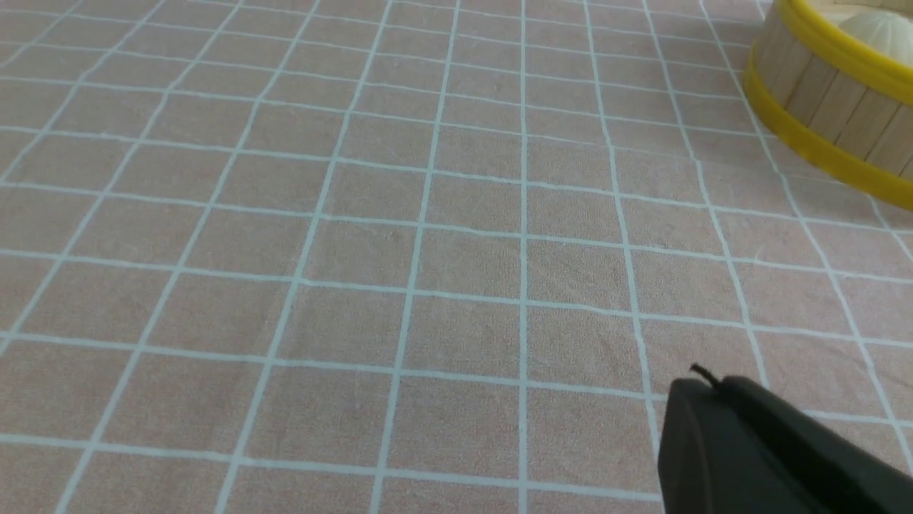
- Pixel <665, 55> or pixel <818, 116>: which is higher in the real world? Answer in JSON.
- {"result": "pixel <818, 116>"}
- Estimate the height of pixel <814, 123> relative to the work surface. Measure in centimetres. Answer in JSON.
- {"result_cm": 1.6}
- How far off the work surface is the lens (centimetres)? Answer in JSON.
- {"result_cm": 19.9}
